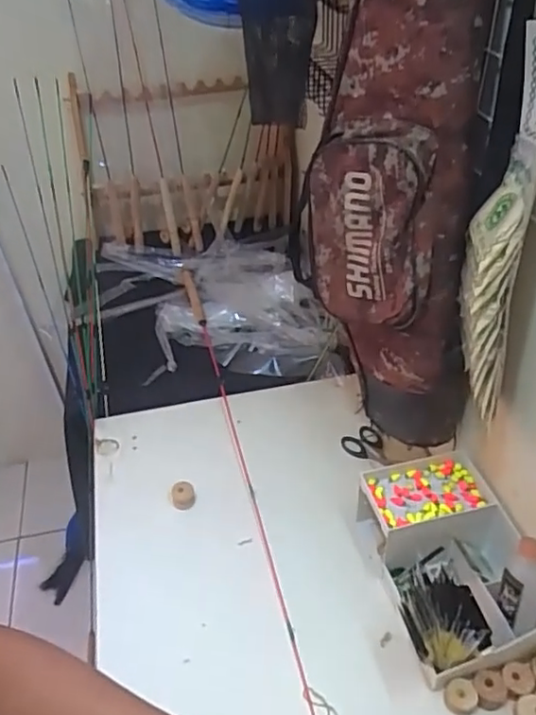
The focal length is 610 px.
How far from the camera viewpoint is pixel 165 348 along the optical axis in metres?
1.13

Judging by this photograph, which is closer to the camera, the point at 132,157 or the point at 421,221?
the point at 421,221

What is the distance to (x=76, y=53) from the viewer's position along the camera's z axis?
1.17 meters

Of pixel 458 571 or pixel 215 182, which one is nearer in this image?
pixel 458 571

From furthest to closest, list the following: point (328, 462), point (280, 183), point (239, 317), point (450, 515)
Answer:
point (280, 183) → point (239, 317) → point (328, 462) → point (450, 515)

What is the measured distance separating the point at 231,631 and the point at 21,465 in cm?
126.4

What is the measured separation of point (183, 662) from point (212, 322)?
2.007 ft

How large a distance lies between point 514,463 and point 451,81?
1.313 ft

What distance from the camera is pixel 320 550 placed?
3.060 ft

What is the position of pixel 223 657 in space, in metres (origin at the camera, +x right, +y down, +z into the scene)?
(-0.052, 0.345, 0.708)

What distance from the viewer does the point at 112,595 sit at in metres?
0.78

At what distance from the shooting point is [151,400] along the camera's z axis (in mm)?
1026

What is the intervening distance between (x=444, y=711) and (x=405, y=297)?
0.44m

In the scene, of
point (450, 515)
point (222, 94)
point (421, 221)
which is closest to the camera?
point (421, 221)

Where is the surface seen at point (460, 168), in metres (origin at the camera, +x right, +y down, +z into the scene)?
(0.194, -0.191, 0.623)

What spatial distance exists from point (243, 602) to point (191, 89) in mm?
1014

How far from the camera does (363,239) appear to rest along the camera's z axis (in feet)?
2.25

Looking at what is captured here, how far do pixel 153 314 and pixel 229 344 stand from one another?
179mm

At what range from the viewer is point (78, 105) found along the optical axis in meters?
1.23

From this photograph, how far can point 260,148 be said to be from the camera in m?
1.24

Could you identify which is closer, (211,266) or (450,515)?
(450,515)

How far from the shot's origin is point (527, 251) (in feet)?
1.95

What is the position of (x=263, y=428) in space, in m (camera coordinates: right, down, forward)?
(-0.008, 0.116, 1.003)
